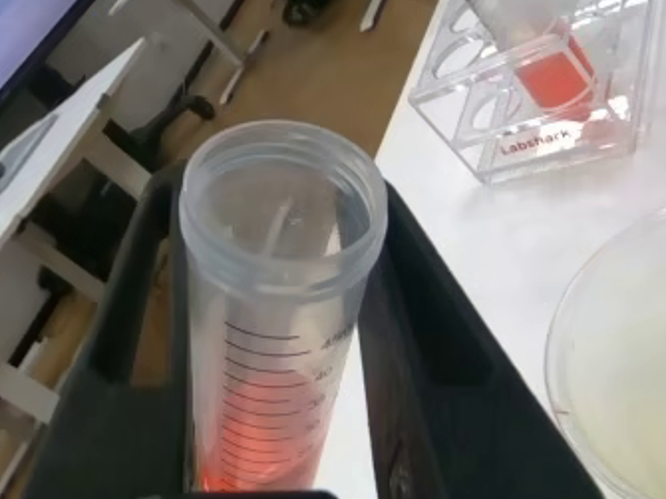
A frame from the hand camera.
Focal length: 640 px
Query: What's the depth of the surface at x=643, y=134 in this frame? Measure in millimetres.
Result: I'd say 331 millimetres.
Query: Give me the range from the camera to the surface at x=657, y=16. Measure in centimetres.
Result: Somewhere near 37.1 centimetres.
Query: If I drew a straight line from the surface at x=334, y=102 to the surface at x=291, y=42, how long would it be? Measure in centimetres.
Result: Roughly 85.0 centimetres in a straight line.
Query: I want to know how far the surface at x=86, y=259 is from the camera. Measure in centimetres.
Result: It's 280.3 centimetres away.
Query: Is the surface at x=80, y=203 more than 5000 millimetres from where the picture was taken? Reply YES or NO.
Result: NO
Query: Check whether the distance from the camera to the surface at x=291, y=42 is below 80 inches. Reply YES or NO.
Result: NO
